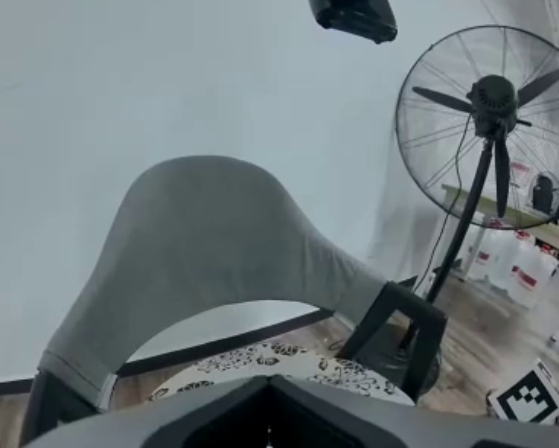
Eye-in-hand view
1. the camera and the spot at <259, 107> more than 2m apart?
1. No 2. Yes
1. No
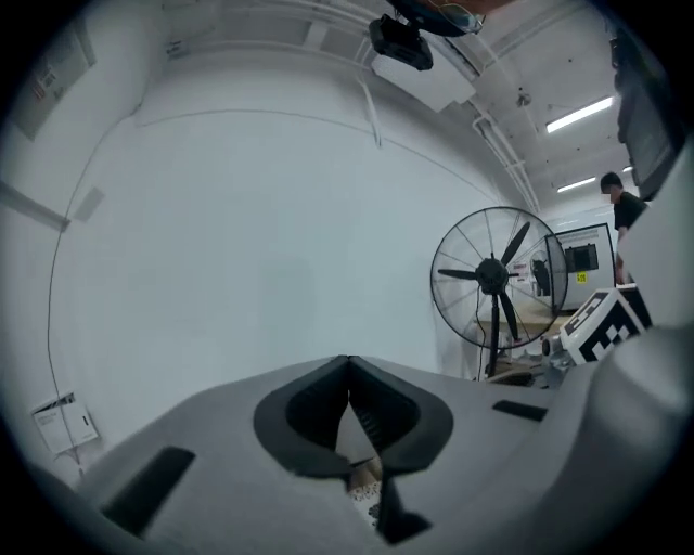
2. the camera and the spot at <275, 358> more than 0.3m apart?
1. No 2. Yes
2. Yes
